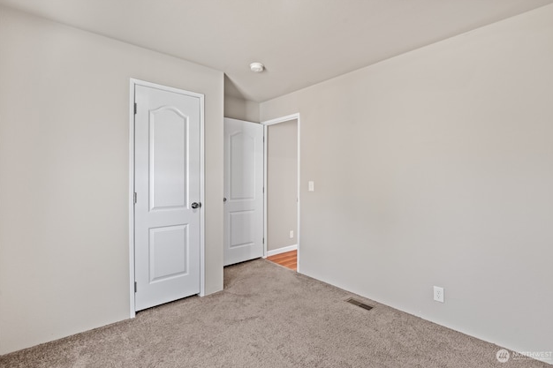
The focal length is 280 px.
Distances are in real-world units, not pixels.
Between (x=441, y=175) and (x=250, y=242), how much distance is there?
2732 mm

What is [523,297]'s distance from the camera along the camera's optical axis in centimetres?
195

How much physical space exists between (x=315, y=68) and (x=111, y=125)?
6.66ft

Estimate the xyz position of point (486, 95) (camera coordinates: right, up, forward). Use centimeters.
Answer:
(159, 67, 209)

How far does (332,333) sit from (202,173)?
6.27 ft

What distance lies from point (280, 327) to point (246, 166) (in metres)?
2.35

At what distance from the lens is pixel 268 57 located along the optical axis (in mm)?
2696

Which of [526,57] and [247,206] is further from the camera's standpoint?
[247,206]

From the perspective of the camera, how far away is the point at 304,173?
3596mm

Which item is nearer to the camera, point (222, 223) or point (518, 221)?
point (518, 221)

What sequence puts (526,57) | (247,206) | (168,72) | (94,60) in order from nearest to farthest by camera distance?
(526,57) < (94,60) < (168,72) < (247,206)

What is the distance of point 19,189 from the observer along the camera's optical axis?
2008mm

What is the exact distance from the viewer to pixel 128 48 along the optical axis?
8.11 feet

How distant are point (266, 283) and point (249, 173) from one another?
162 centimetres

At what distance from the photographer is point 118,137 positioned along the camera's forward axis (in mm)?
2420

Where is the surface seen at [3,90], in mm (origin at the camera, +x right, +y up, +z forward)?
(-1885, 648, 1943)

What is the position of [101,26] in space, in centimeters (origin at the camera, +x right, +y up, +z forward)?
(-137, 123, 218)

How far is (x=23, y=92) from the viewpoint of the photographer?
201 cm

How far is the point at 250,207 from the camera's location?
13.7 ft

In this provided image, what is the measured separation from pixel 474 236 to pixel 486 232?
0.08m

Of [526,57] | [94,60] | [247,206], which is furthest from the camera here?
[247,206]

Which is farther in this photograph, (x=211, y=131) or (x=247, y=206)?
(x=247, y=206)

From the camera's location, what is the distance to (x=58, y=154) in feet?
7.06
